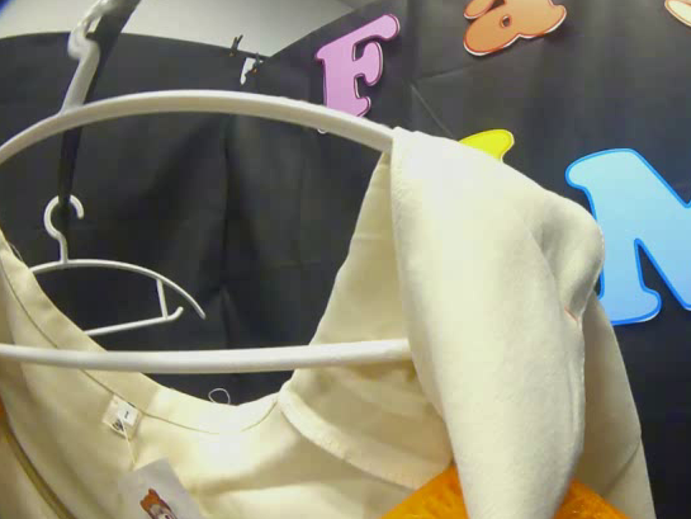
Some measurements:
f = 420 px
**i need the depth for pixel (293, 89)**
105.8 centimeters.

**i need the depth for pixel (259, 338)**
97.2 centimeters.

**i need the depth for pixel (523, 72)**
61.5 centimeters.

